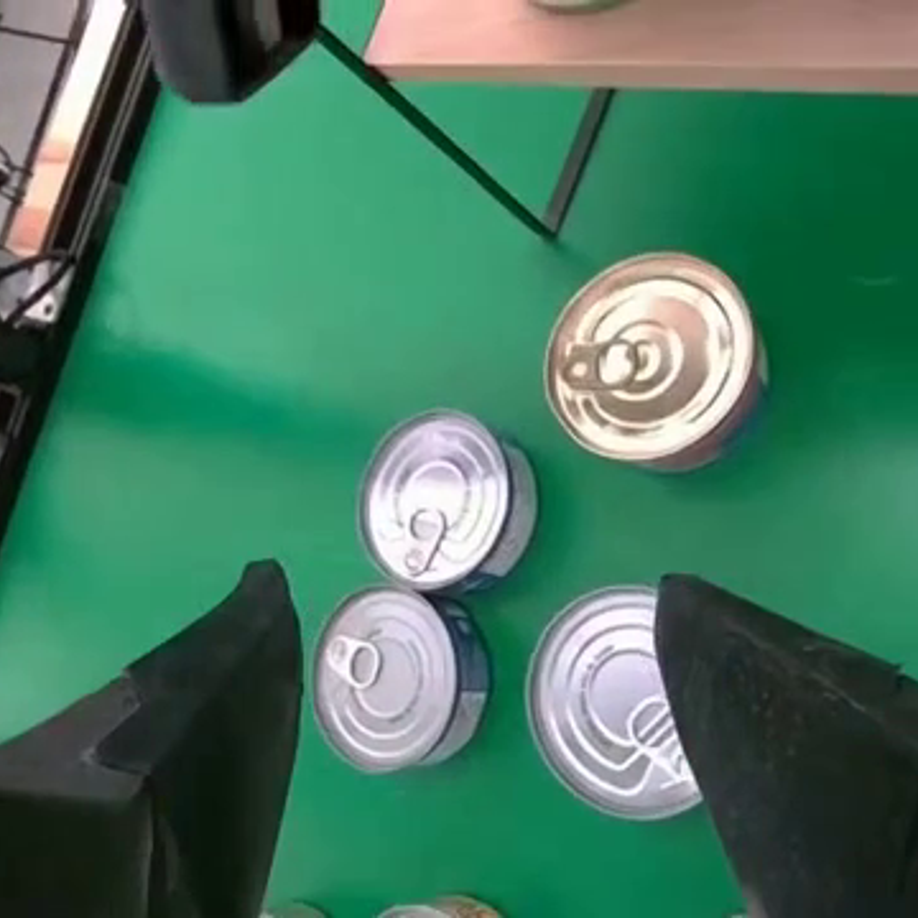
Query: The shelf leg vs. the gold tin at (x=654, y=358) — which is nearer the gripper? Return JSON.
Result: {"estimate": "gold tin"}
